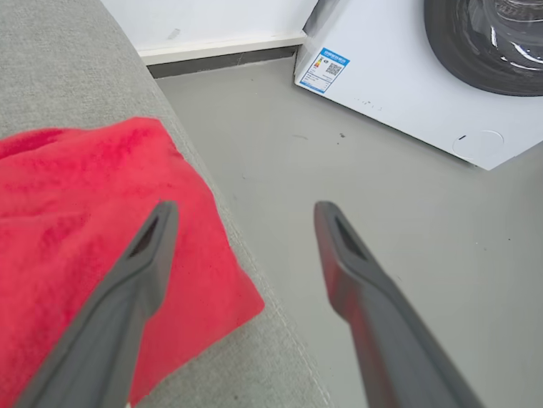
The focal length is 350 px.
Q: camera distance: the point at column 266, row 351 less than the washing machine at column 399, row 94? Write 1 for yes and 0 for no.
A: 1
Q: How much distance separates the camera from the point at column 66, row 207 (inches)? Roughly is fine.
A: Estimated at 6 in.
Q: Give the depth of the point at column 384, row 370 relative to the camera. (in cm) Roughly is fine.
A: It's 7 cm away.
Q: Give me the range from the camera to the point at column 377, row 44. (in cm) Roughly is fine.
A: Approximately 74 cm.
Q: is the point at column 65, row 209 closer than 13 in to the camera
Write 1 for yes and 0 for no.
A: 1
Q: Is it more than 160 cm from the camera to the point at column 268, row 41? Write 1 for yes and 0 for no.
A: 0
